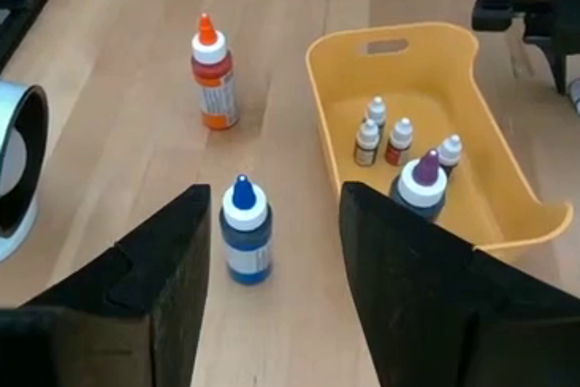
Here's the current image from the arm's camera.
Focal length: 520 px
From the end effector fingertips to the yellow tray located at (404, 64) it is 38 cm.
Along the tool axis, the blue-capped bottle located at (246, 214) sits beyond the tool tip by 18 cm.
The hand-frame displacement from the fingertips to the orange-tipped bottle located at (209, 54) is 3 cm left, 4 cm down and 31 cm forward.
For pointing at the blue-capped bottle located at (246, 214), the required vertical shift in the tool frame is down.
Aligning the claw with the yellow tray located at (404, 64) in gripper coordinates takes 14 cm right and 6 cm down.
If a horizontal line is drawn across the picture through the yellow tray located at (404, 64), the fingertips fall below it.
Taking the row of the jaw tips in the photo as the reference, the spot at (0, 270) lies below it.
